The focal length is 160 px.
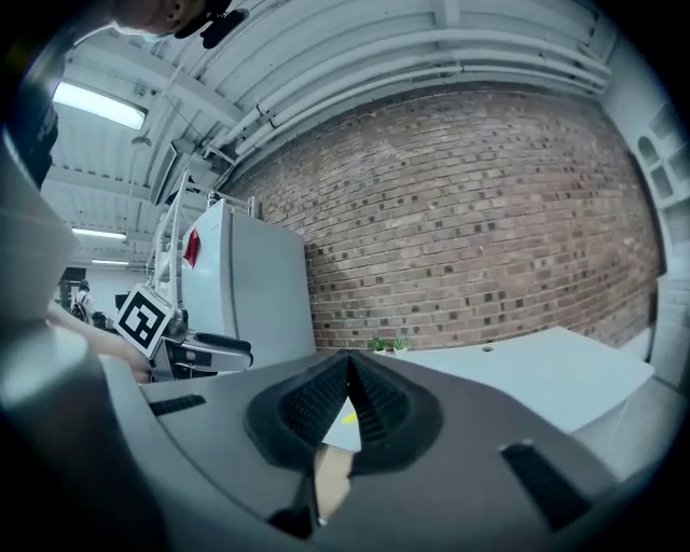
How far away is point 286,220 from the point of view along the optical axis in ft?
3.794

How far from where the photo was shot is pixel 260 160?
1375 mm

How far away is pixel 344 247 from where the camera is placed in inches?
37.73

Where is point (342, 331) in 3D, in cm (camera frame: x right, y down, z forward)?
(-2.9, 35.1, 95.0)

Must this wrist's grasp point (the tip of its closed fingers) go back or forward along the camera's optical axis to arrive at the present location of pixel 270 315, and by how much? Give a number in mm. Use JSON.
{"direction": "forward", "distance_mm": 557}

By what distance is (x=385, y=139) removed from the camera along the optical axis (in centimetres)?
86.9

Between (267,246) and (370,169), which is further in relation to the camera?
(370,169)

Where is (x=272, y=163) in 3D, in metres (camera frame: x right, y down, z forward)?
(-0.705, -1.038, 1.285)

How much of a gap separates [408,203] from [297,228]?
0.750 m

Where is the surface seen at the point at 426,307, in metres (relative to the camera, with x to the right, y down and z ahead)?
(0.402, 0.175, 0.770)

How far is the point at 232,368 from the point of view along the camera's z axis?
0.569 feet

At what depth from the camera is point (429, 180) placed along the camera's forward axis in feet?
2.525

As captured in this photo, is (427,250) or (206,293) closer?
(206,293)

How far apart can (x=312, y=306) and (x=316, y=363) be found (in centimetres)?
99.0

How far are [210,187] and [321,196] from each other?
1.671m

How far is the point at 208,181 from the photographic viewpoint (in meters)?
1.424

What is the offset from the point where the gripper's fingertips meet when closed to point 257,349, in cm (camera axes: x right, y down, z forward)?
(-34.8, 24.9, 45.4)

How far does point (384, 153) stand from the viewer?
872 mm

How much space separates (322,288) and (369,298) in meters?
0.302

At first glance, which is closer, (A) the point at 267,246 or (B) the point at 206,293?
(B) the point at 206,293

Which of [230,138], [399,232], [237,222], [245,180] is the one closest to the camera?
[237,222]

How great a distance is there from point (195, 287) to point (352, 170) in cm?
107.3

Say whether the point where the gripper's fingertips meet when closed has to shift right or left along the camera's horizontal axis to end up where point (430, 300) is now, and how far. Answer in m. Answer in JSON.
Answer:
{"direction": "right", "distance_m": 0.428}

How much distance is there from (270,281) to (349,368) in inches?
27.29

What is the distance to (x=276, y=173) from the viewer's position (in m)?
1.243

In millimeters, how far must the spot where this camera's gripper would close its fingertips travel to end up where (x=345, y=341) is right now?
906

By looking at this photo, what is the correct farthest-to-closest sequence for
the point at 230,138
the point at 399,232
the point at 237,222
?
1. the point at 230,138
2. the point at 399,232
3. the point at 237,222
